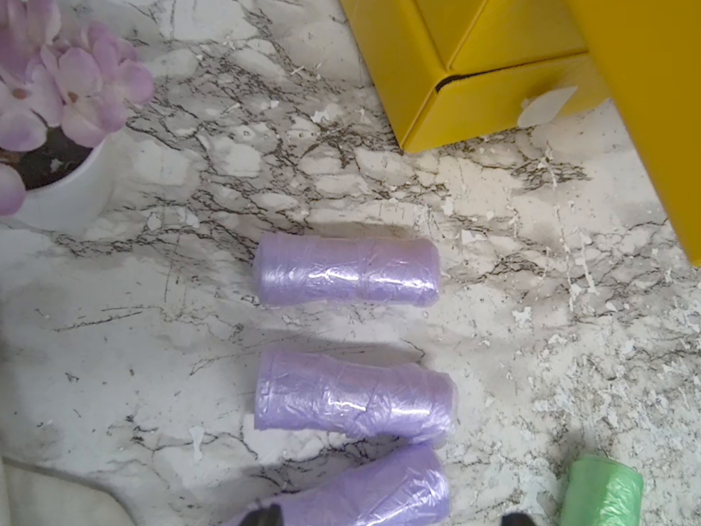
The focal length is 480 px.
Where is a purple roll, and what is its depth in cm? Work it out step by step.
Location: (307, 267)
Edge pixels: (255, 269), (440, 270)
Apparent span = sqrt((440 - 255)**2 + (270 - 269)**2) = 185 px
Actual span ~ 10.0 cm
Distance from the camera = focal length * actual span / apparent span = 480 * 10.0 / 185 = 25.9 cm
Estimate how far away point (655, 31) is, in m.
0.154
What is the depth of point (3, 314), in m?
0.230
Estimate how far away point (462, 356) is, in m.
0.289
